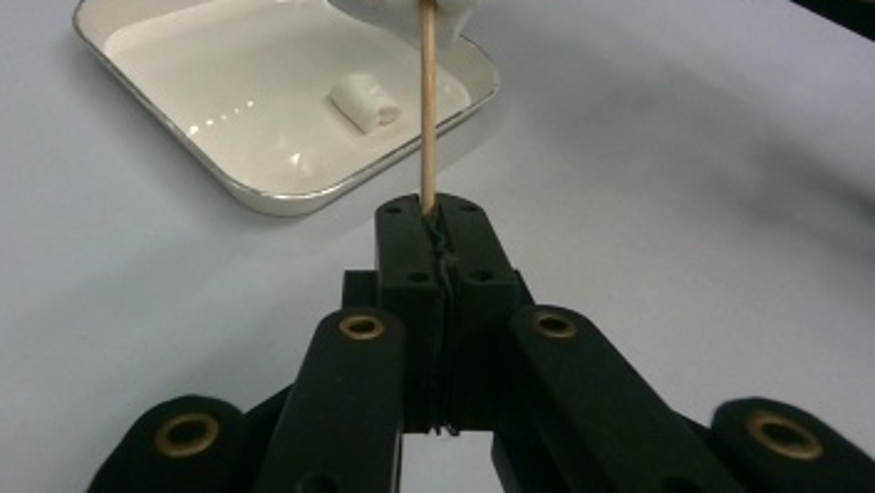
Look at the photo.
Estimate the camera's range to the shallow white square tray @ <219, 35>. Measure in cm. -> 26.1
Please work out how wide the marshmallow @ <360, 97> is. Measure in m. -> 0.028
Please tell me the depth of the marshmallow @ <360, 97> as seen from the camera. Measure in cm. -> 23.9
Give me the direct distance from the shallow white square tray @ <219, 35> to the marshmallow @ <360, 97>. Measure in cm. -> 8.1
